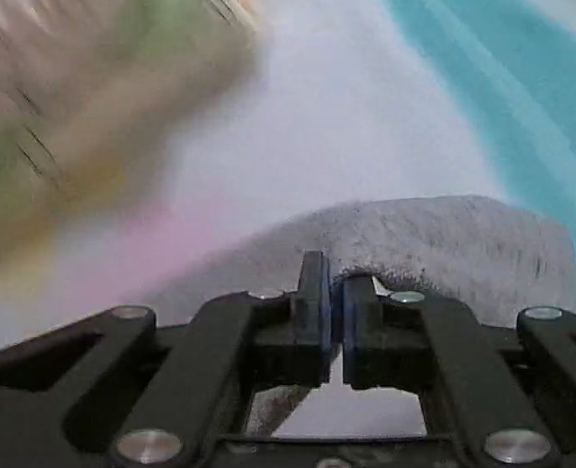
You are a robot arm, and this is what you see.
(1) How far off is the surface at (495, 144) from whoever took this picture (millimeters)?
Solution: Around 394 millimeters.
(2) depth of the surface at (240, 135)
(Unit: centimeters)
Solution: Depth: 55.6 centimeters.
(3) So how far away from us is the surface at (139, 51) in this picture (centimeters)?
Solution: The surface at (139, 51) sits about 57.3 centimeters away.
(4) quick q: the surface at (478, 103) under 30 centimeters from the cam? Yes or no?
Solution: No
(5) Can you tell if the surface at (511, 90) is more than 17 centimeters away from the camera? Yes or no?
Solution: Yes
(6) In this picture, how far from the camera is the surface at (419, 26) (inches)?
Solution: 20.6 inches.
